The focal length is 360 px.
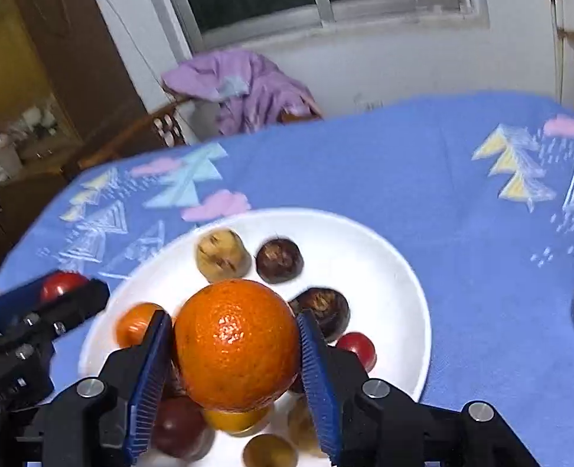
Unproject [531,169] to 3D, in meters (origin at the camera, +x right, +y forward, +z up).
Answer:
(0.268, 0.325, 0.066)

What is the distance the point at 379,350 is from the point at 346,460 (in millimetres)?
173

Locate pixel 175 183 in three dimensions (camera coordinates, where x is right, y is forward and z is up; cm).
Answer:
(-15.4, 48.3, 6.9)

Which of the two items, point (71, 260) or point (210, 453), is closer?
point (210, 453)

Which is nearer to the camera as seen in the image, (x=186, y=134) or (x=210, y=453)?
(x=210, y=453)

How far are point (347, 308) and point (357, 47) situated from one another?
3.731 ft

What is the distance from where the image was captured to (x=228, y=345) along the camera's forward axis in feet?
0.342

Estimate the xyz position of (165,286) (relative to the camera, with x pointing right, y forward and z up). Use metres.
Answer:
(-0.110, 0.314, -0.049)

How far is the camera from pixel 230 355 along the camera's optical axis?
0.103 metres

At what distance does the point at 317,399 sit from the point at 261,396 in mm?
24

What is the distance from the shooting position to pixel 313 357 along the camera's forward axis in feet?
0.329

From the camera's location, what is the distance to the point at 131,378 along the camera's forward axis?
3.15 inches

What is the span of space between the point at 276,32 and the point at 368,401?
142.6 centimetres

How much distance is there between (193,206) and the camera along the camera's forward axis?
1.411 feet

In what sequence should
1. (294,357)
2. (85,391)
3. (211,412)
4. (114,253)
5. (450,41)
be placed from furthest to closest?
(450,41), (114,253), (211,412), (294,357), (85,391)

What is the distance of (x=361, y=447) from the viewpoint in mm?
67

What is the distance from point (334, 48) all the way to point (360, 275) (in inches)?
43.37

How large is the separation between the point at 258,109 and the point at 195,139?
52.7cm

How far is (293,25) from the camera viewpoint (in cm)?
122.0

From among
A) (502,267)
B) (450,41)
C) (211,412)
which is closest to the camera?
(211,412)

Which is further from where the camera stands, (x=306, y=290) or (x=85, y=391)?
(x=306, y=290)

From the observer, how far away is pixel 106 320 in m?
0.276

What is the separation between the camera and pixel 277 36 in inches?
47.99
